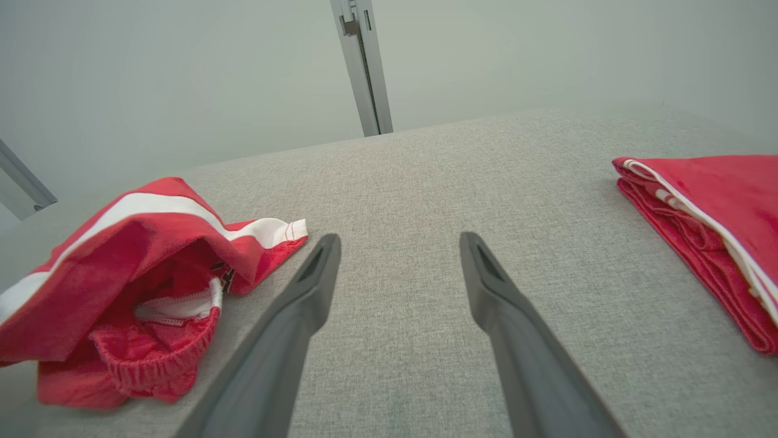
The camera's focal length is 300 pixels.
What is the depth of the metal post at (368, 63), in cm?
65.1
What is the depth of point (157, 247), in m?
0.16
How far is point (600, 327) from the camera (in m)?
0.16
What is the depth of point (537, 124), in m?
0.37
